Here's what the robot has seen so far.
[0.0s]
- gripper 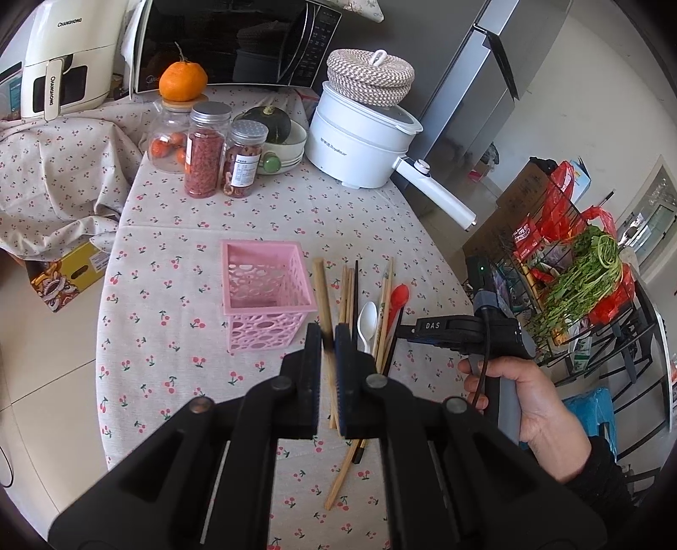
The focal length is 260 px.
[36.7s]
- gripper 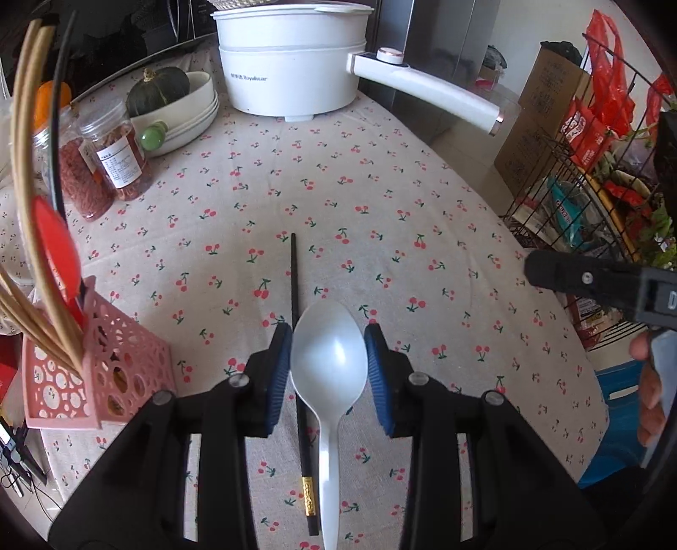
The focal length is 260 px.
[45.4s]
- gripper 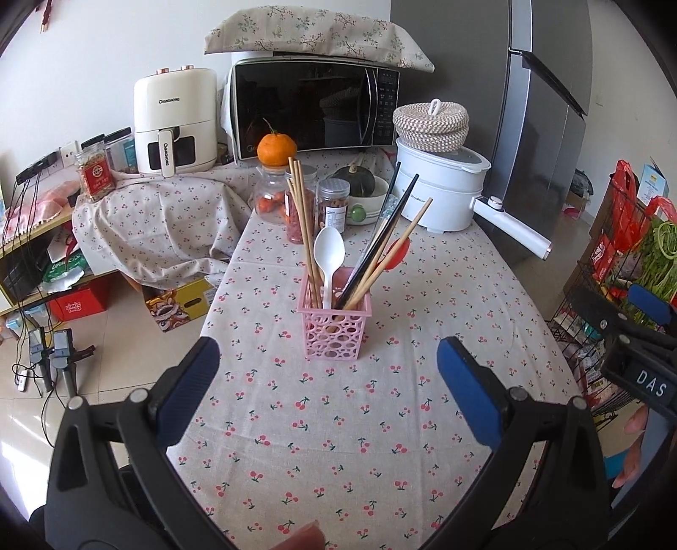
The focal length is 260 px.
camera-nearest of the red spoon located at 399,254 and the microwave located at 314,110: The red spoon.
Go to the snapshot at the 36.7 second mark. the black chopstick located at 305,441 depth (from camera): 0.15m.
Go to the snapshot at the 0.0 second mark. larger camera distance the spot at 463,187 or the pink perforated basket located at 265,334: The spot at 463,187.
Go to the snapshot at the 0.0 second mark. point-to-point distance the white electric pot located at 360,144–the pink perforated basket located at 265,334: 0.39m.
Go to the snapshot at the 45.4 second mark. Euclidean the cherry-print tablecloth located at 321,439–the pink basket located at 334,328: 0.13m.
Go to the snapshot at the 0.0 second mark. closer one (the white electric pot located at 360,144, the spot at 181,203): The spot at 181,203.
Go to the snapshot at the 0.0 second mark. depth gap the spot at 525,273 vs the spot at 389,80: 0.08m.
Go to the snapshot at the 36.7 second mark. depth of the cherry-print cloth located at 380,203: 0.26m.
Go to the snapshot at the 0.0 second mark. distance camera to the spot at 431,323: 0.25m.
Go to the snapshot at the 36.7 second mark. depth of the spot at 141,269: 0.20m.
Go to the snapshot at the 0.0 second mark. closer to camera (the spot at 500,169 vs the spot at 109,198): The spot at 109,198.
